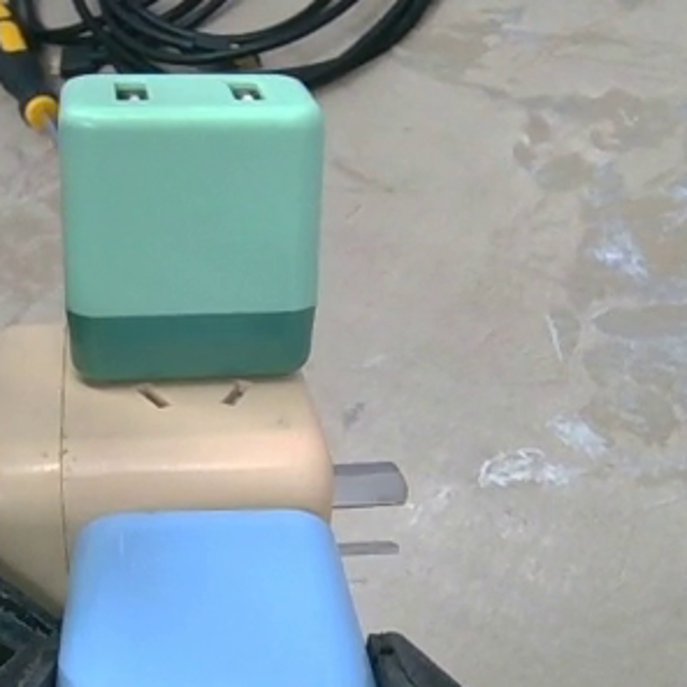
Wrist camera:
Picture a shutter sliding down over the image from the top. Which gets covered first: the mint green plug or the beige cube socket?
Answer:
The mint green plug
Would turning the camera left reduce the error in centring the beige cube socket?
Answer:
Yes
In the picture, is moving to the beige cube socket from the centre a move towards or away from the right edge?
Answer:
Away from
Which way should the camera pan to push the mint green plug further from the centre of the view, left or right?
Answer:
Right
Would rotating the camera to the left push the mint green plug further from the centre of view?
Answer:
No
